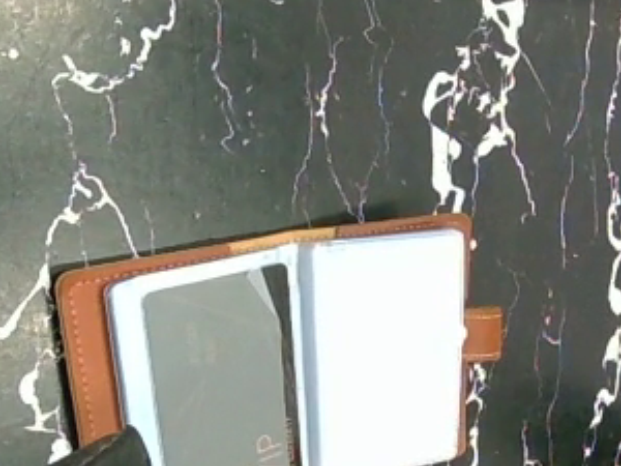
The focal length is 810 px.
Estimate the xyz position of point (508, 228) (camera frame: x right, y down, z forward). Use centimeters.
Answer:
(9.0, -0.2, 36.5)

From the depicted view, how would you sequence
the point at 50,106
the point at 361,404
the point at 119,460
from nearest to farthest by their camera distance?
the point at 119,460, the point at 50,106, the point at 361,404

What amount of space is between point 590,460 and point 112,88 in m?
0.334

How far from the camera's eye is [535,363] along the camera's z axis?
0.391m

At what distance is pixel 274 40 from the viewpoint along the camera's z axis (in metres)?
0.278

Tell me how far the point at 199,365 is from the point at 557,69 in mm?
219

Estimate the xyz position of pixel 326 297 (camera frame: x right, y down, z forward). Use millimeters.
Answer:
(6, 23, 287)

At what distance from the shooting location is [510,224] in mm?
365

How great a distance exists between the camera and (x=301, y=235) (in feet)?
0.947

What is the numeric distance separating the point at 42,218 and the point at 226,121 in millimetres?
66

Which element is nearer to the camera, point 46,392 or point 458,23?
point 46,392

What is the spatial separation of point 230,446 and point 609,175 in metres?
0.249

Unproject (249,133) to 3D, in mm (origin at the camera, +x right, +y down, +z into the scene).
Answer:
(-19, -32, 277)

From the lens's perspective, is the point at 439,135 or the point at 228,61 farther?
the point at 439,135

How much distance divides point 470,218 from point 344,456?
104 millimetres

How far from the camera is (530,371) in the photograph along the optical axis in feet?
1.283

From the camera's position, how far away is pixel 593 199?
1.324 feet

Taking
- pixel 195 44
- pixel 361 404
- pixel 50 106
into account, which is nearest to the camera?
pixel 50 106

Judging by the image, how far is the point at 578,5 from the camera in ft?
1.235

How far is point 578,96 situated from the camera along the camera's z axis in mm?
384

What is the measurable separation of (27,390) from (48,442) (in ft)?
0.058

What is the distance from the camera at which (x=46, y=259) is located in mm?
239

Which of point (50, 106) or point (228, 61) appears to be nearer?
point (50, 106)
